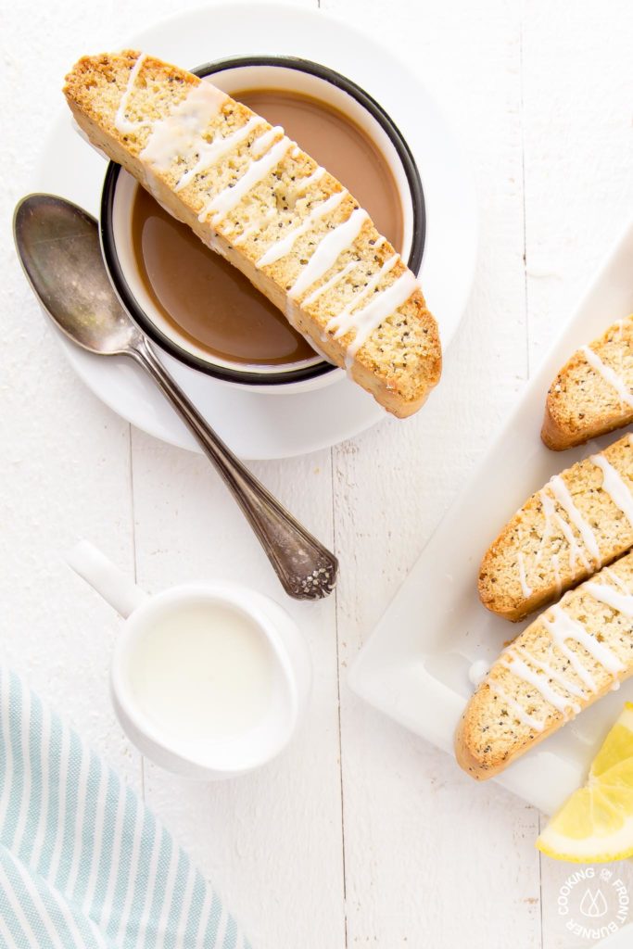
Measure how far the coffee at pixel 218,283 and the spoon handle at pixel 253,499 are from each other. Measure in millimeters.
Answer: 65 mm.
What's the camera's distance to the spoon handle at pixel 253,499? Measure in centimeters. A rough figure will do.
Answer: 44 cm.
